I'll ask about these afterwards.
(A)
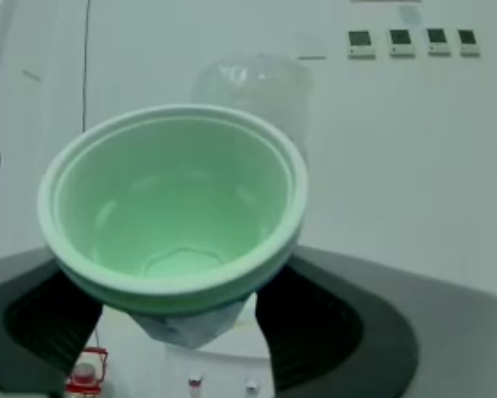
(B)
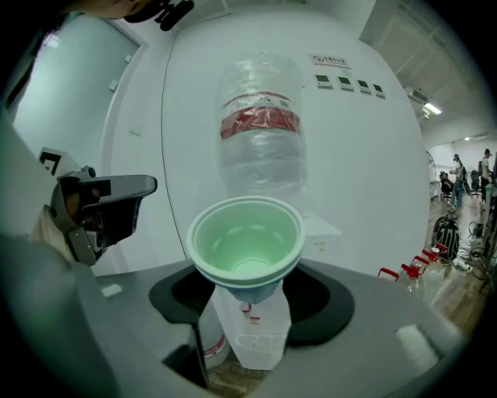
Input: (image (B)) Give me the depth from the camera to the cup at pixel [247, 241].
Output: Around 10.4 cm.
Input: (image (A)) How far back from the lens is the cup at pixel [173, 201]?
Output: Around 10.7 cm.
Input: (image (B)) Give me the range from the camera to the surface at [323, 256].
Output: Around 19.0 cm.
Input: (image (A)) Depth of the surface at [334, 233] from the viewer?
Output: Around 79.9 cm.
